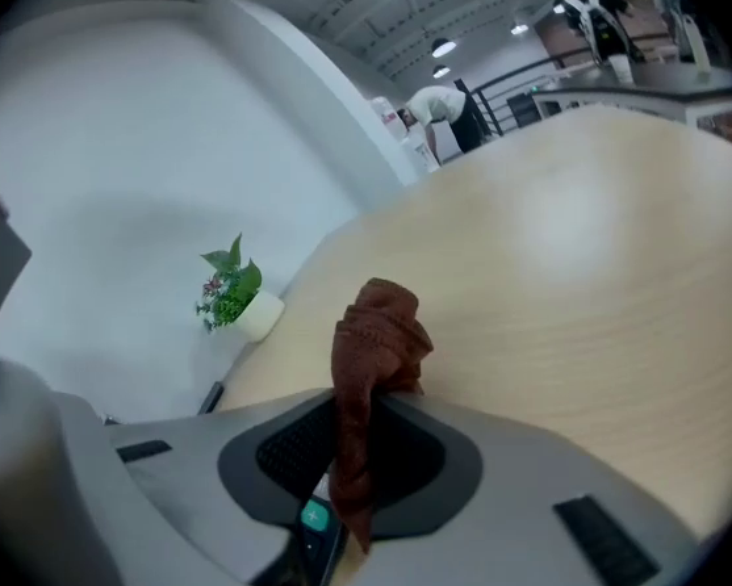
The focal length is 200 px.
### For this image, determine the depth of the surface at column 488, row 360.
119 millimetres

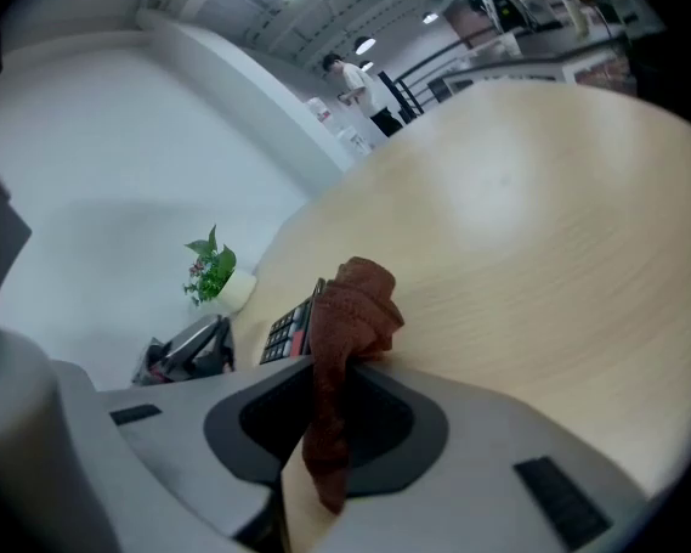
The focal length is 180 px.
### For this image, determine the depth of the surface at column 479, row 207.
158 millimetres

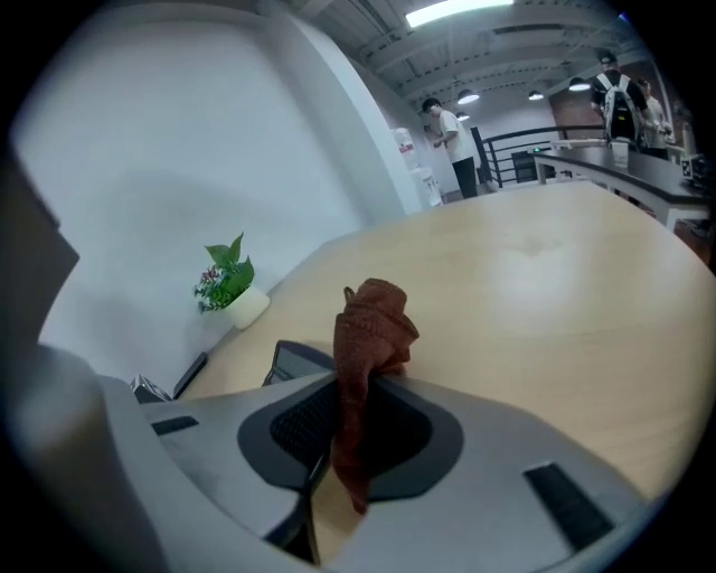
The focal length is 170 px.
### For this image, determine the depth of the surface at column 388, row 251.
367 millimetres

